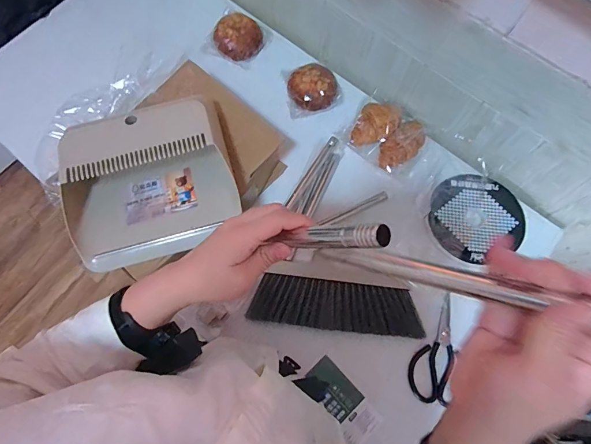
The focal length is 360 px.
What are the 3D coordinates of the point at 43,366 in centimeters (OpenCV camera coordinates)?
(-22.6, 12.9, 30.8)

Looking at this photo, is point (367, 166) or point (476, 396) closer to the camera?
point (476, 396)

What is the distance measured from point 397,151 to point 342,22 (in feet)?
0.905

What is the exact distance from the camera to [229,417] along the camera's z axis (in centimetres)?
24.9

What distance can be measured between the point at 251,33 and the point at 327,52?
16.9 centimetres

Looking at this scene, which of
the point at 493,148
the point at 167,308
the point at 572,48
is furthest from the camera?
the point at 493,148

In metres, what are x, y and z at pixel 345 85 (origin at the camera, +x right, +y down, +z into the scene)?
(0.101, -0.280, 0.767)

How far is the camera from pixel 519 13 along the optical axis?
20.16 inches

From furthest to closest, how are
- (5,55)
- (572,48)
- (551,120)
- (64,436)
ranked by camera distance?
(5,55)
(551,120)
(572,48)
(64,436)

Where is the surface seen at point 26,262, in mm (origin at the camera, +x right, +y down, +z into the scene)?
(-1023, 156, 1315)

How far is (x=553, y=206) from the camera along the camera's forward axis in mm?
706

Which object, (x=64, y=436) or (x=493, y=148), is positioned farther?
(x=493, y=148)

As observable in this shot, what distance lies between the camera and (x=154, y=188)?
606 millimetres

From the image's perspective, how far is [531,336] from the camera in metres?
0.227

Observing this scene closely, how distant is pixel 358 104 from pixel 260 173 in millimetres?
279

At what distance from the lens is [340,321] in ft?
2.071

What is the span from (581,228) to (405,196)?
32.9cm

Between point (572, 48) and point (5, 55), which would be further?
point (5, 55)

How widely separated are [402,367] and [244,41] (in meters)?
0.715

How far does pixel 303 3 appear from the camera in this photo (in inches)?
30.10

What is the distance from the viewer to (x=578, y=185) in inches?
25.40

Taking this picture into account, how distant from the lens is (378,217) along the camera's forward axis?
698 millimetres

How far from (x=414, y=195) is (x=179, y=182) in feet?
1.441
